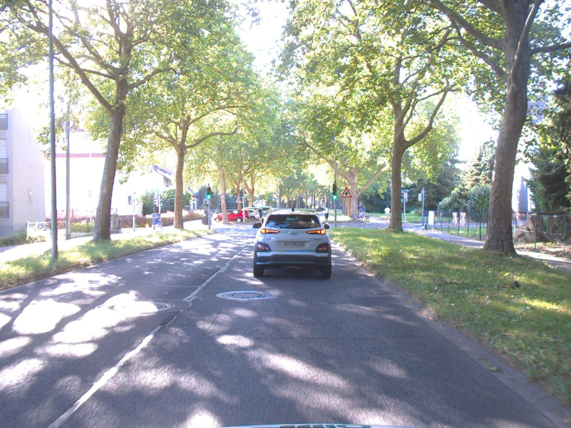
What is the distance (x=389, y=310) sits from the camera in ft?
29.7

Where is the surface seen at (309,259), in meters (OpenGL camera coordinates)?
(0.53, -0.97, -12.72)

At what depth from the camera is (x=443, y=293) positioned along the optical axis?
972 cm

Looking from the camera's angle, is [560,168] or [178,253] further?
[560,168]

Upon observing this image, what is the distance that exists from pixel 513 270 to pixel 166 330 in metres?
8.75

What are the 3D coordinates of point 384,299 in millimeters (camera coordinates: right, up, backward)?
(1747, -1446, -10146)

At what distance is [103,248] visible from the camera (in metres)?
20.5

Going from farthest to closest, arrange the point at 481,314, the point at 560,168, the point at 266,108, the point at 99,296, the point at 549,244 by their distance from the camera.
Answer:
the point at 266,108
the point at 560,168
the point at 549,244
the point at 99,296
the point at 481,314

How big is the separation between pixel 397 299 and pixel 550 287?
2.88 meters

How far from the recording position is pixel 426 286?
10.5 metres

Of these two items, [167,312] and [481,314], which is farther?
[167,312]

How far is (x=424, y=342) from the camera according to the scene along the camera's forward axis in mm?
6712

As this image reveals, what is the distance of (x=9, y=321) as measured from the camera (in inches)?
319

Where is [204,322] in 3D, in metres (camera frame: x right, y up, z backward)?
(-1.13, -1.44, -8.04)

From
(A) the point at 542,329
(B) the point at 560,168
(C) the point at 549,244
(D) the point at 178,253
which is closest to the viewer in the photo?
(A) the point at 542,329

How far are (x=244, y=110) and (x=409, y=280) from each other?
3286cm

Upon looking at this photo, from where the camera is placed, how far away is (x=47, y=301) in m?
9.97

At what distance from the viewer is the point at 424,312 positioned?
346 inches

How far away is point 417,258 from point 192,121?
96.0 feet

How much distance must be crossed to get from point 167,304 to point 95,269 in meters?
6.36

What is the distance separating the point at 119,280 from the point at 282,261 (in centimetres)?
361

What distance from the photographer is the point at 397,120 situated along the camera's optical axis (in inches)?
1228

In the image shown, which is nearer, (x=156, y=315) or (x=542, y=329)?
(x=542, y=329)
